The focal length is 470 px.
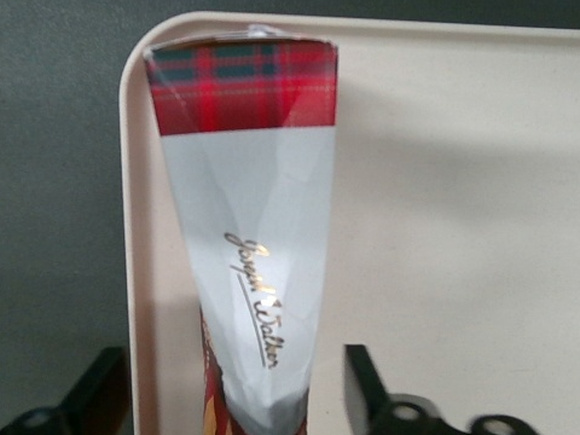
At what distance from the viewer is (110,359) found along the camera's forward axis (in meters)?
0.140

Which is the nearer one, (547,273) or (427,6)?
(427,6)

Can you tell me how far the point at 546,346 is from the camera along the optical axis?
243 millimetres

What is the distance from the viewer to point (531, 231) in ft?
0.740

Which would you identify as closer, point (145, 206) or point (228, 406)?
point (228, 406)

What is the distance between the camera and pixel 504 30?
19.7cm

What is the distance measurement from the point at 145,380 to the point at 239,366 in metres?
0.139

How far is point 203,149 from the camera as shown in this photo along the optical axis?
9.3 cm

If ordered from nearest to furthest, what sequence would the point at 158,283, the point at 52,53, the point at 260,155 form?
the point at 260,155, the point at 52,53, the point at 158,283

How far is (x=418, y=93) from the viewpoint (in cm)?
20.4

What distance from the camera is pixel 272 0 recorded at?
0.190m

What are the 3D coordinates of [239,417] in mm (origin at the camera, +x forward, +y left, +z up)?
(109, 12, -46)

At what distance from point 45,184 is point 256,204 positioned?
14.7 cm

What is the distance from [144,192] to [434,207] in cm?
13.1

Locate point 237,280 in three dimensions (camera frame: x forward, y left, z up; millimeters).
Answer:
(98, 11, -13)

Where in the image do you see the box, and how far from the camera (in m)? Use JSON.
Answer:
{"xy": [249, 215], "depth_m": 0.096}

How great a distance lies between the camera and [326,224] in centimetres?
9.9

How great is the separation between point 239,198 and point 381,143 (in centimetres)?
12.7
